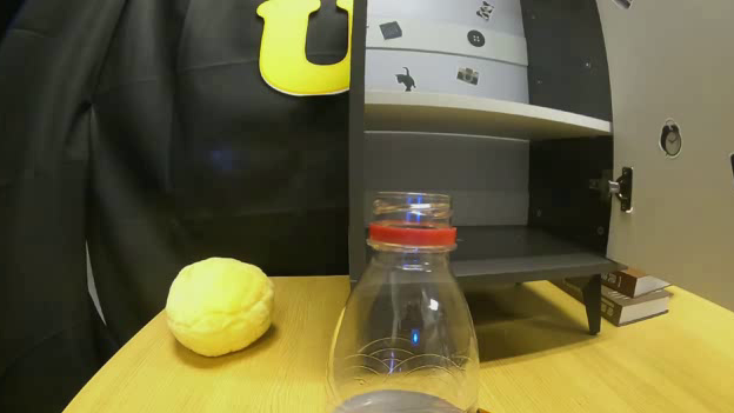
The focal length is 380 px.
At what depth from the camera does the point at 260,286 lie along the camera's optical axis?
473 millimetres

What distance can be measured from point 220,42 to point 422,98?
676mm

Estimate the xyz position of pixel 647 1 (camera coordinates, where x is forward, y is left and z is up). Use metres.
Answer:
(0.307, -0.347, 0.319)

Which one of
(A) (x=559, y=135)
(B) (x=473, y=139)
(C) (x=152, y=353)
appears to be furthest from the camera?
(B) (x=473, y=139)

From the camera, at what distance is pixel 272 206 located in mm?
831

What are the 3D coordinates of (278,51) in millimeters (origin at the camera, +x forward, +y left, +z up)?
(796, 213, 416)

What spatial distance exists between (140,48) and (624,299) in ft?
4.090

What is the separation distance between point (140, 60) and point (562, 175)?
40.35 inches

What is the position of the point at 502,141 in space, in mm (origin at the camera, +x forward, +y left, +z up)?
(690, -263, 149)

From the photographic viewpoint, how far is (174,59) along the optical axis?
0.800m

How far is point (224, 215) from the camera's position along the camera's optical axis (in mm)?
832

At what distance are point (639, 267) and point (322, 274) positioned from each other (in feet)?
2.172

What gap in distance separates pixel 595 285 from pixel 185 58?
40.09 inches

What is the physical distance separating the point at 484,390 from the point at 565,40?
0.633 meters

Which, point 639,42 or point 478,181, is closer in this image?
point 639,42

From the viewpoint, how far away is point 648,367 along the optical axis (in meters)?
0.342

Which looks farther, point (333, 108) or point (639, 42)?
point (333, 108)

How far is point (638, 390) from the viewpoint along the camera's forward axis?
0.985 feet

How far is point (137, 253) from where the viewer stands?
83.7 centimetres

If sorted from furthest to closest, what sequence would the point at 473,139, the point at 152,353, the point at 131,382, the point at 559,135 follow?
the point at 473,139 → the point at 559,135 → the point at 152,353 → the point at 131,382

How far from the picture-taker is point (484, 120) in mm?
464

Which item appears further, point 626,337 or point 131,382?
point 626,337

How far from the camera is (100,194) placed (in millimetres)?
802
